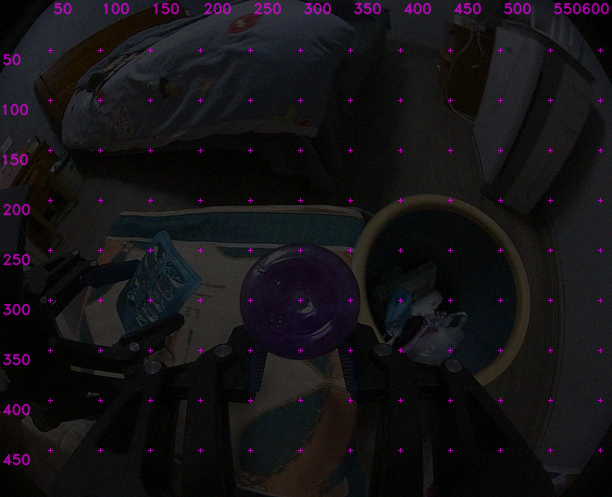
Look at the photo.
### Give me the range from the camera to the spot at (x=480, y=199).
23.5 inches

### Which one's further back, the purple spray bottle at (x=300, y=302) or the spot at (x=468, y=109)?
The spot at (x=468, y=109)

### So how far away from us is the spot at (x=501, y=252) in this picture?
9.9 inches

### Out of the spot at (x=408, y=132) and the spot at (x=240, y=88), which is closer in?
The spot at (x=240, y=88)

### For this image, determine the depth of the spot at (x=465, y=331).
13.0 inches

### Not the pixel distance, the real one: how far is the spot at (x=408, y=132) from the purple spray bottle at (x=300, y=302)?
37.8 inches

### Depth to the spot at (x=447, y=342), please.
12.5 inches

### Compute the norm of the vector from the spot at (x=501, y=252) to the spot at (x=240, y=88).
20.1 inches

